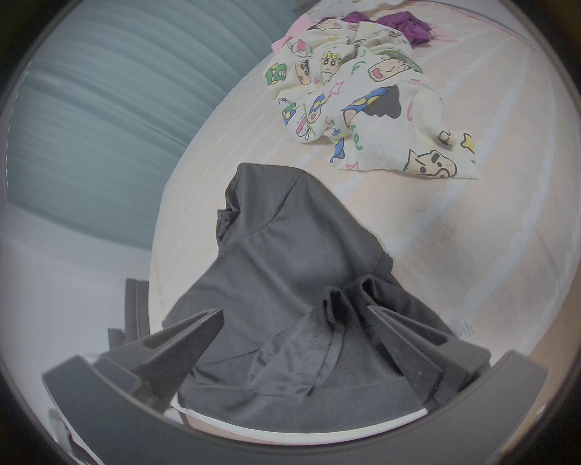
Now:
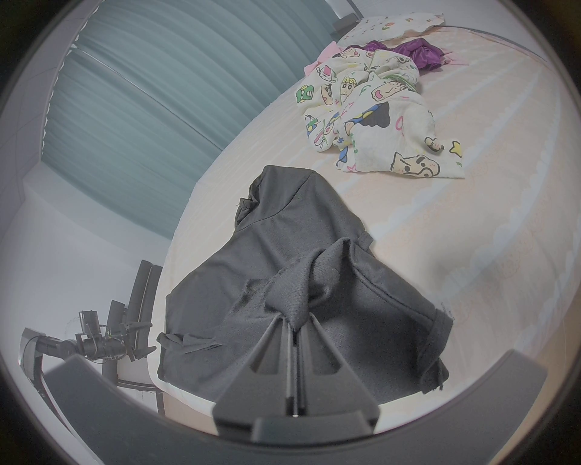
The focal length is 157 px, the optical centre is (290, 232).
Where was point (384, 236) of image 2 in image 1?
[402, 252]
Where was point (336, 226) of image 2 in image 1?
[348, 248]
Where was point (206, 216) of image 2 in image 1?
[182, 227]
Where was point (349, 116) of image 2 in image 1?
[344, 100]
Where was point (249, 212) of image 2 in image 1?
[230, 223]
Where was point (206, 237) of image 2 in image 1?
[187, 252]
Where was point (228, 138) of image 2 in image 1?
[191, 132]
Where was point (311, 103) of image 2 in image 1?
[285, 84]
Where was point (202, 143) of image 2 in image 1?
[165, 143]
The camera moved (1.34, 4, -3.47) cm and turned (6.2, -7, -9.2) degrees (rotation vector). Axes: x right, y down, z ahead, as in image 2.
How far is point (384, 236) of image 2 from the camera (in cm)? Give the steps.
Same point in image 1: (402, 252)
Lens distortion: too large to triangulate
Estimated depth ≈ 13.2 cm
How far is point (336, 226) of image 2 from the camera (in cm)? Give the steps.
Same point in image 1: (348, 248)
Lens distortion: small
With the camera's turn undone = (348, 248) rotated by (-6.2, 7, 9.2) degrees = (367, 278)
Parallax in y = 278 - 226 = 52 px
Pixels from centre = 278 - 232 = 46 px
Depth = (focal length × move down - pixels from centre × move ahead) / parallax = (157 × 4 - 46 × (-3.47)) / 52 = (628 - (-159.62)) / 52 = 787.62 / 52 = 15.1 cm
